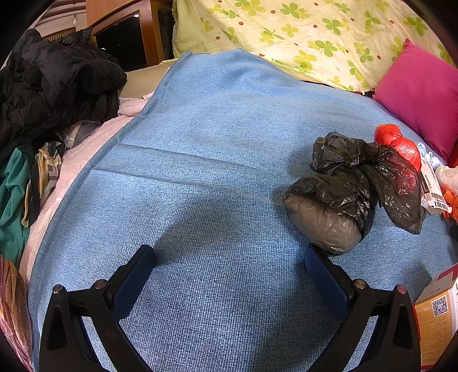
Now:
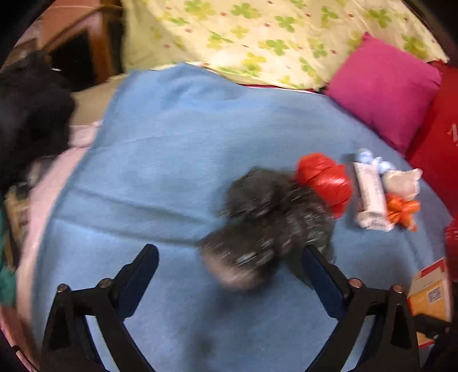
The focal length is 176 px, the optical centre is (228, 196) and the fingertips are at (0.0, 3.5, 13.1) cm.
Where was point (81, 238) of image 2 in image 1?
[123, 187]
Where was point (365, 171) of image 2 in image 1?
[422, 161]
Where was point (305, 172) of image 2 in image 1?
[387, 137]
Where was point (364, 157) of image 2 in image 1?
[420, 148]
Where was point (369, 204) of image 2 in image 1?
[431, 187]
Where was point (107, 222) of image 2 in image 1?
[160, 171]
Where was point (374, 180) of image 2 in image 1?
[431, 170]
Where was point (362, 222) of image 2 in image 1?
[428, 201]
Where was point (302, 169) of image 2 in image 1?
[383, 134]
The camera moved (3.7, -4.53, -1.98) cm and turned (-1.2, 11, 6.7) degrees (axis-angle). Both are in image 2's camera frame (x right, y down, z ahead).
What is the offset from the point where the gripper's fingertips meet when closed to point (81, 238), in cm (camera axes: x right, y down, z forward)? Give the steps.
Match in image 1: (123, 187)
Lens distortion: too large to triangulate
Estimated depth ≈ 14.3 cm
Right of the camera ≈ -16.7 cm
Down from the camera ≈ 4.8 cm
From the fingertips = (right, down, depth) - fingertips = (-16.7, 4.8, 14.3) - (0.0, 3.5, 13.1) = (-16.7, 1.3, 1.2) cm
Between the fingers? no
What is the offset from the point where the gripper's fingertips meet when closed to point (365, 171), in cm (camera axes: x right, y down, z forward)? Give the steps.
Match in image 1: (422, 161)
Lens distortion: too large to triangulate
Estimated depth ≈ 18.5 cm
Right of the camera ≈ 18.6 cm
Down from the camera ≈ -3.4 cm
From the fingertips = (right, down, depth) - fingertips = (18.6, -3.4, 18.5) - (0.0, 3.5, 13.1) = (18.6, -6.9, 5.4) cm
Between the fingers? no
